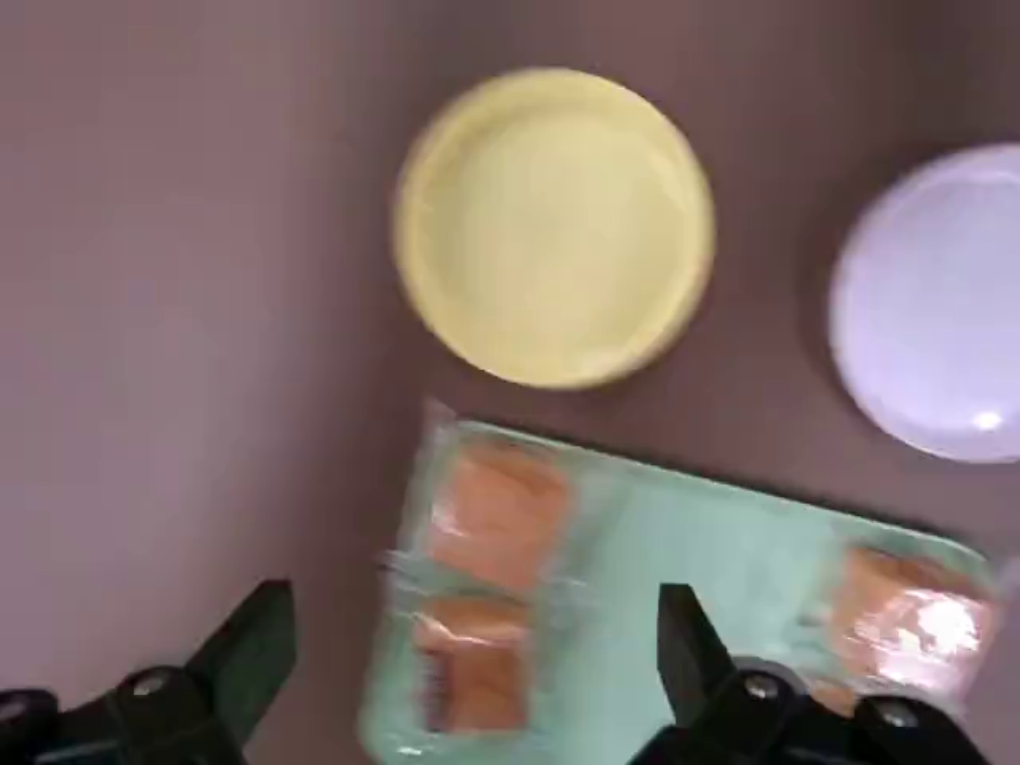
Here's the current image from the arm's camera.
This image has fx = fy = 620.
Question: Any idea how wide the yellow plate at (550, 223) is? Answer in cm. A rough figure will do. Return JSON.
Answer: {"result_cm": 20}

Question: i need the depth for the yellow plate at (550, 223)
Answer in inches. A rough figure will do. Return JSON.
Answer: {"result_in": 15}

